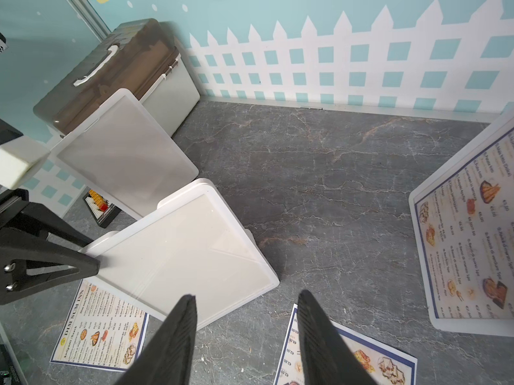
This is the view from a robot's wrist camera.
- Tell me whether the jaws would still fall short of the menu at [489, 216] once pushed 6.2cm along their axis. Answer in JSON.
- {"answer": true}
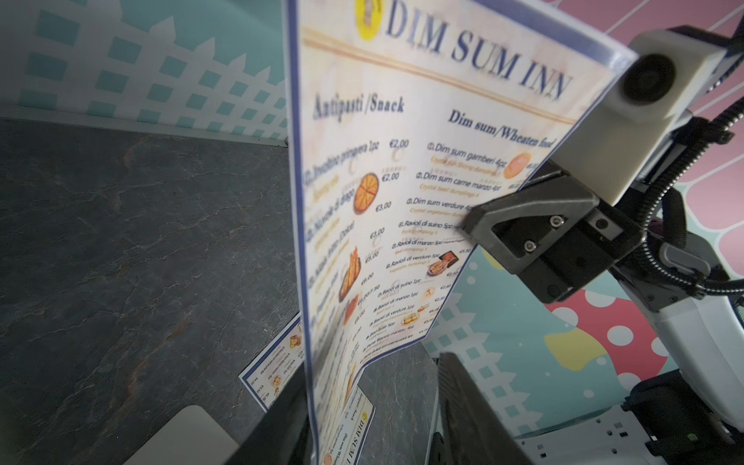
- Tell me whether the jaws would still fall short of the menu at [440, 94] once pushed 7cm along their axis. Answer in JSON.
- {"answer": false}
